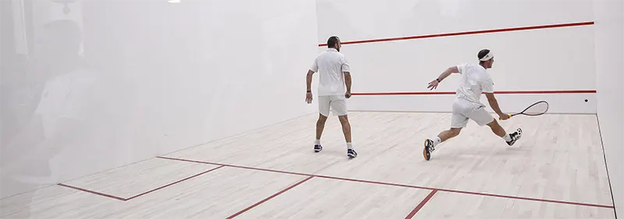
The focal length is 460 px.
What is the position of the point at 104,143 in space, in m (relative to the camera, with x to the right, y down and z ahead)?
(-1.48, 0.24, 3.31)

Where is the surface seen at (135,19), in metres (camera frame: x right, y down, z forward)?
(-1.36, -0.69, 3.55)

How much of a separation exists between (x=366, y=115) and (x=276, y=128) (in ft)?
4.16

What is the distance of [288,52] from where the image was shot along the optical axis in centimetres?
550

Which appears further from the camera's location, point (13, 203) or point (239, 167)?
point (239, 167)

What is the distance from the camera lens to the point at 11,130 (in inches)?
109

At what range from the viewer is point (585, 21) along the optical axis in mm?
4547

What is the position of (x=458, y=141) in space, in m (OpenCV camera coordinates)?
(1.12, 0.25, 3.55)

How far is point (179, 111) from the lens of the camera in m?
3.97

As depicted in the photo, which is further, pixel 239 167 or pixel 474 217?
pixel 239 167

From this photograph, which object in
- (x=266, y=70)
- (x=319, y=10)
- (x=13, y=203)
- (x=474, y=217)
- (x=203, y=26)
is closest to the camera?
(x=474, y=217)

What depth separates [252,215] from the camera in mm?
2111

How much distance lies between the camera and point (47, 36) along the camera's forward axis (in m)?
2.95

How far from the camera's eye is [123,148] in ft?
11.3

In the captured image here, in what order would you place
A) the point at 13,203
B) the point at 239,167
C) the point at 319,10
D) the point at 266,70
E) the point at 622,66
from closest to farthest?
the point at 622,66
the point at 13,203
the point at 239,167
the point at 266,70
the point at 319,10

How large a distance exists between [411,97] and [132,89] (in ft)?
10.9

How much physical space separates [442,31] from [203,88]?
9.34 ft

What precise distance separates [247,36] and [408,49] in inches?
79.5

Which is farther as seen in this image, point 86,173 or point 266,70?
point 266,70

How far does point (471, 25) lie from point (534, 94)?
100 cm

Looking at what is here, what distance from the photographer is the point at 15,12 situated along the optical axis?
2.78m

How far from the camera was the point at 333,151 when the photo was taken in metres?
3.49

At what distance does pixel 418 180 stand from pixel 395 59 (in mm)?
3382
